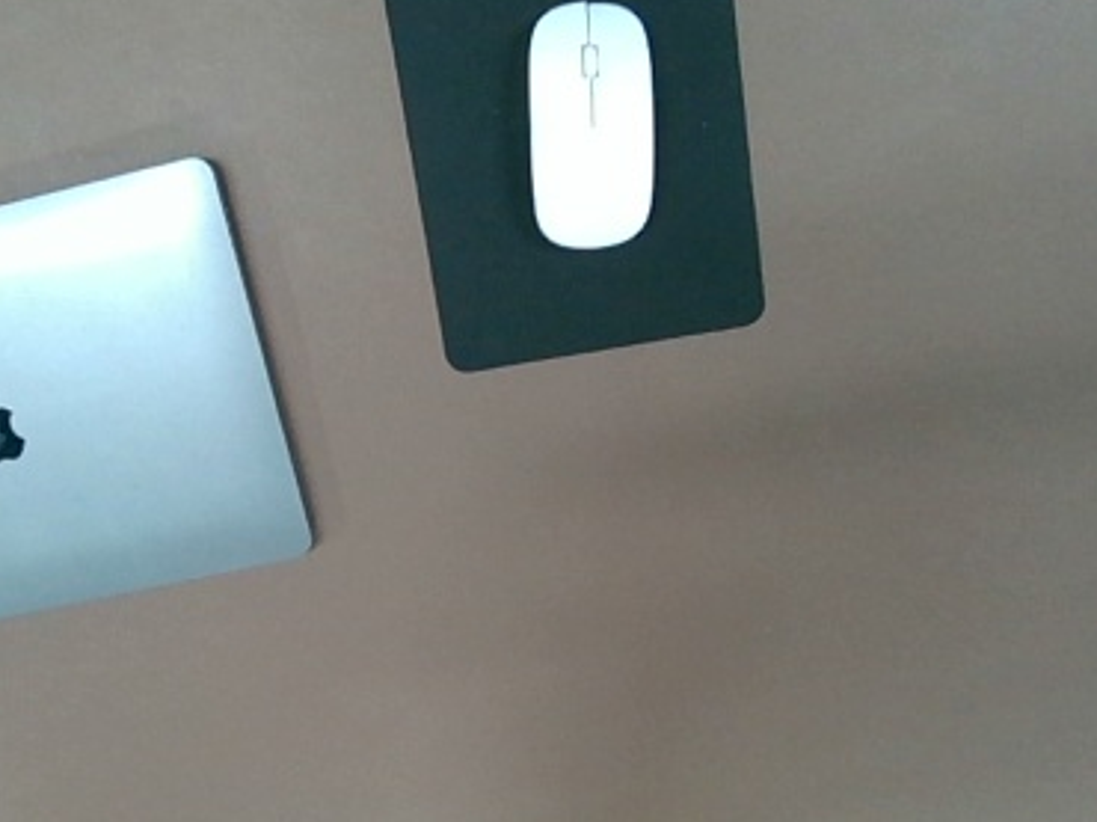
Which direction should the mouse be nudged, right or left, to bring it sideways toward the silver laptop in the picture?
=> Left
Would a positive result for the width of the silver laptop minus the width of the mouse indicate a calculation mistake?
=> No
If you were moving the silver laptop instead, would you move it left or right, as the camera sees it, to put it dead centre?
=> Right
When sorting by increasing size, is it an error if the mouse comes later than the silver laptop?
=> Yes
